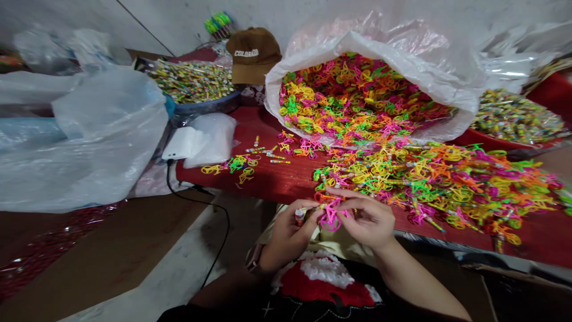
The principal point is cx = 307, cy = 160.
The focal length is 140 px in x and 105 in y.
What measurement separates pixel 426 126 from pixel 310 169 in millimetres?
453

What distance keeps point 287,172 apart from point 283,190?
7.3 centimetres

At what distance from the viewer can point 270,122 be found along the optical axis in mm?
572

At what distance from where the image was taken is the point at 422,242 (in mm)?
837

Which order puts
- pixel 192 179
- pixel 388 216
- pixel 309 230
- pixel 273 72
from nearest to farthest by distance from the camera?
pixel 388 216 < pixel 309 230 < pixel 273 72 < pixel 192 179

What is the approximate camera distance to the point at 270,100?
0.421 m

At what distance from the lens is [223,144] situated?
1.455ft

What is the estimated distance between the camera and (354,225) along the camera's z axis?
21.1 centimetres

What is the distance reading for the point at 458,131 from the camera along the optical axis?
0.398m

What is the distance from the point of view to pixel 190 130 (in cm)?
46.8

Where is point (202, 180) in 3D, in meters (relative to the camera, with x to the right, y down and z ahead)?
(-0.308, 0.078, 0.412)

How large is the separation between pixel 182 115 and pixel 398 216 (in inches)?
32.48

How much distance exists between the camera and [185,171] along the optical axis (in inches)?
16.23

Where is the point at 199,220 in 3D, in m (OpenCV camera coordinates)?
(-0.659, 0.489, 0.862)

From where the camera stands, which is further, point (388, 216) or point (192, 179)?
point (192, 179)

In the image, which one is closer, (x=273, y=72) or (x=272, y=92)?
(x=273, y=72)

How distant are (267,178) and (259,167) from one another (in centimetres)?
5.7

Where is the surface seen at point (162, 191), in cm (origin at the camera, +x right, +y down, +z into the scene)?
(-41.2, 11.5, 39.8)

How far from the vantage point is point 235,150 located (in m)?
0.462

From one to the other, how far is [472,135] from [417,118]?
0.167m

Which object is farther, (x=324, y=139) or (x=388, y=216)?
(x=324, y=139)

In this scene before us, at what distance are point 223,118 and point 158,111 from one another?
16.8 cm

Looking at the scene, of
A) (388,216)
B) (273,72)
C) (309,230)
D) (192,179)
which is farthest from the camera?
(192,179)
